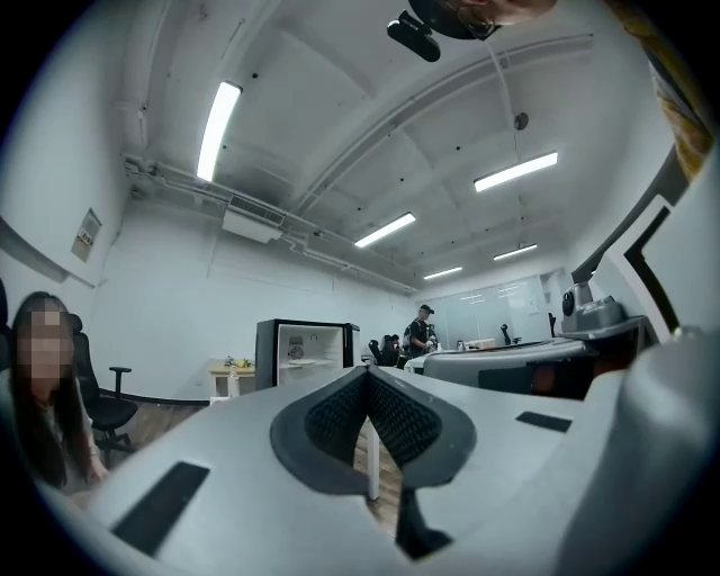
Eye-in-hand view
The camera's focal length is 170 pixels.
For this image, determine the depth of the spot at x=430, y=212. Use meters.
3.253 meters
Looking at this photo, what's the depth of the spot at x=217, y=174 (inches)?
70.4 inches
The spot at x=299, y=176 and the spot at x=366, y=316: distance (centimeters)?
342.8 centimeters
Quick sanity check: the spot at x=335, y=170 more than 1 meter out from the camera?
yes
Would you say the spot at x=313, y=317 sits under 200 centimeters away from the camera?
no
